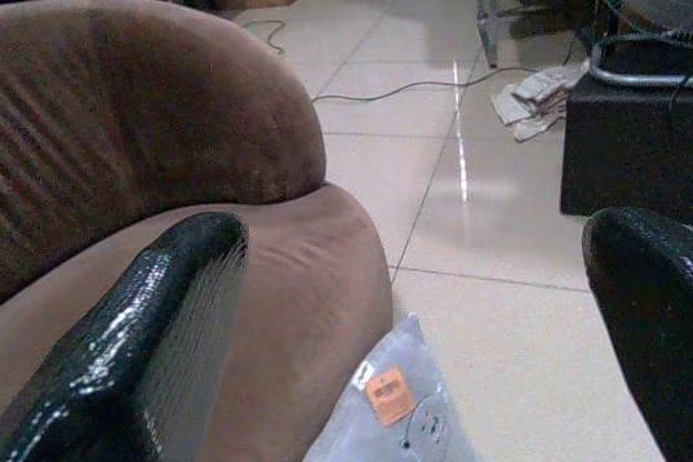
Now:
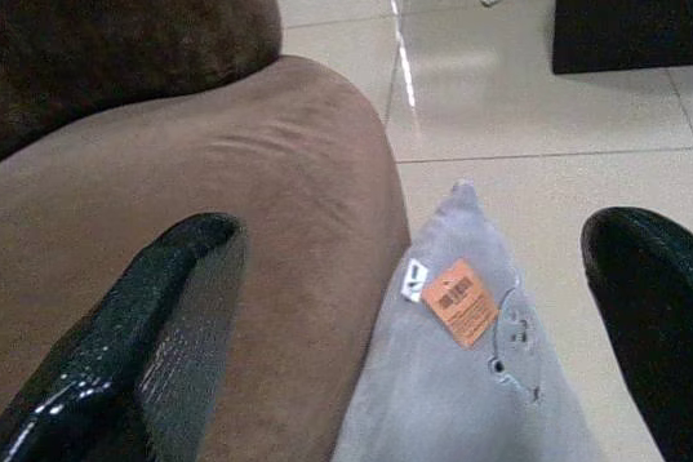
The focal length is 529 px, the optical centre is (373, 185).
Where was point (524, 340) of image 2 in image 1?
[433, 431]
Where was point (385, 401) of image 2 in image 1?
[326, 452]
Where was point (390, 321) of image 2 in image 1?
[343, 400]
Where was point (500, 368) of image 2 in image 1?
[407, 446]
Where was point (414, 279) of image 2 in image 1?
[363, 374]
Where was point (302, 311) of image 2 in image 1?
[289, 382]
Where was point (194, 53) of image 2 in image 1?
[260, 180]
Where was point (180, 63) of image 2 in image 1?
[249, 185]
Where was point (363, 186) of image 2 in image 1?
[352, 301]
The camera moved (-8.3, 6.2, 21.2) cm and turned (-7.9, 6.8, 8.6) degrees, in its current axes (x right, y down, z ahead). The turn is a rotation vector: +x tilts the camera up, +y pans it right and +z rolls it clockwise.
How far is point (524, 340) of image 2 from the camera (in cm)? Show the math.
Same point in image 1: (433, 431)
Lens distortion: small
Corrected for the turn = (433, 431) rotated by (7.9, -6.8, -8.6) degrees = (397, 339)
Parallax in x = 397 - 524 = -127 px
Pixels from centre = 397 - 373 = 24 px
Depth = (focal length * move right - pixels from centre * move ahead) / parallax = (529 * (-8.3) - 24 * 21.2) / (-127) = (-4390.7 - 508.8) / (-127) = -4899.5 / (-127) = 38.6 cm
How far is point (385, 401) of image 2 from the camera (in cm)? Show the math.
Same point in image 1: (326, 452)
Lens distortion: small
Corrected for the turn = (326, 452) rotated by (7.9, -6.8, -8.6) degrees = (300, 377)
Parallax in x = 300 - 385 = -85 px
Pixels from centre = 300 - 373 = -73 px
Depth = (focal length * move right - pixels from centre * move ahead) / parallax = (529 * (-8.3) - (-73) * 21.2) / (-85) = (-4390.7 - (-1547.6)) / (-85) = -2843.1 / (-85) = 33.4 cm
